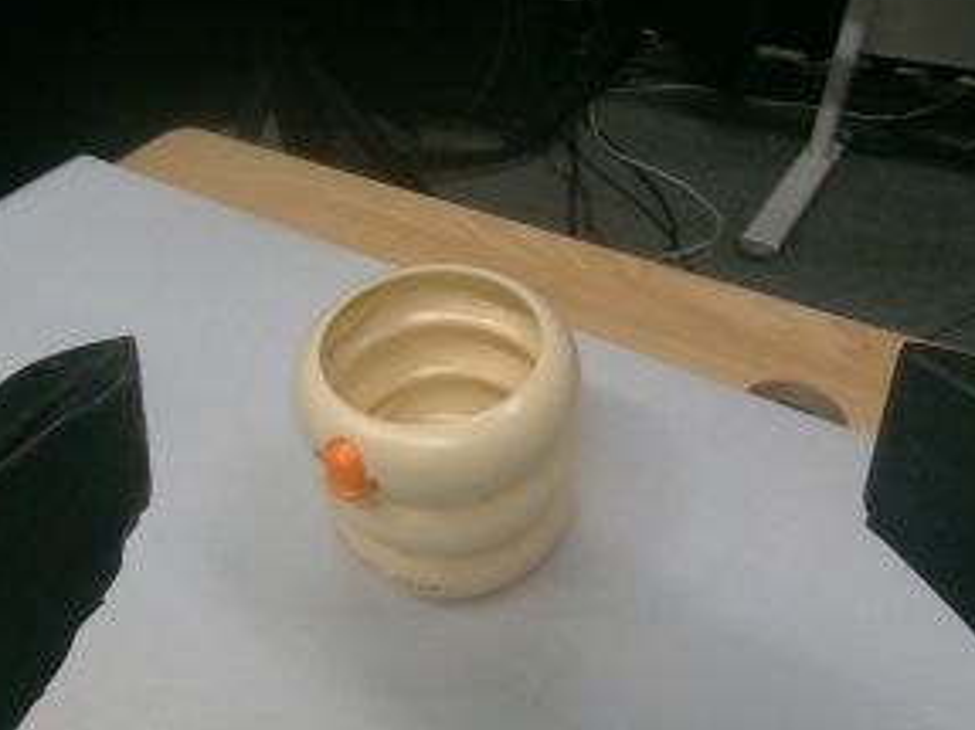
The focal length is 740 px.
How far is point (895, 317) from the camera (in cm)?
124.2
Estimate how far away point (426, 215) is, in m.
0.520
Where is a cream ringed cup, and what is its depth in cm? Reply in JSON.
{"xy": [439, 429], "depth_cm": 23.0}
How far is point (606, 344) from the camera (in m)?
0.385
